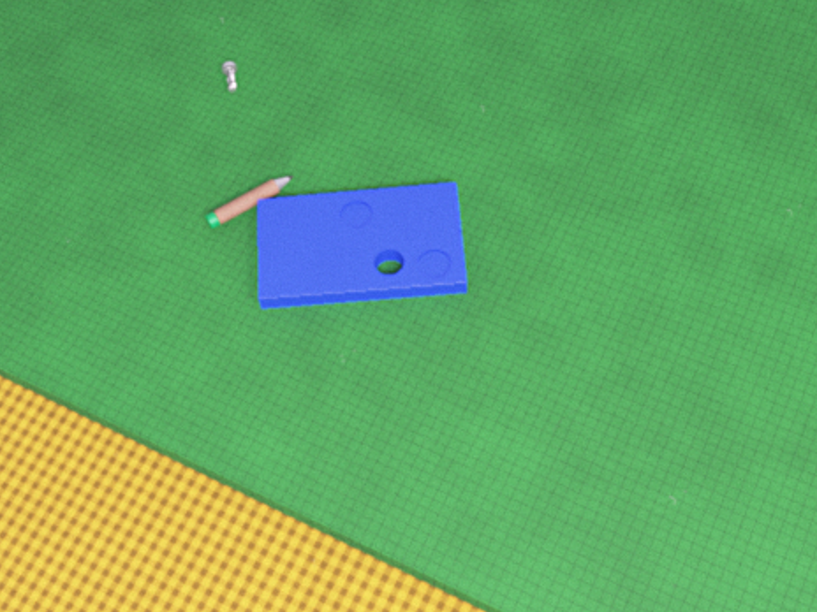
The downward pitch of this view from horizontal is 62 deg.
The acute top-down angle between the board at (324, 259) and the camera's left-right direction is 4 deg.
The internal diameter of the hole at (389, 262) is 2.8 centimetres.
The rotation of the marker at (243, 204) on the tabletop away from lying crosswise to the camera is 32 deg.
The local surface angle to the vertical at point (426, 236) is 90 deg.
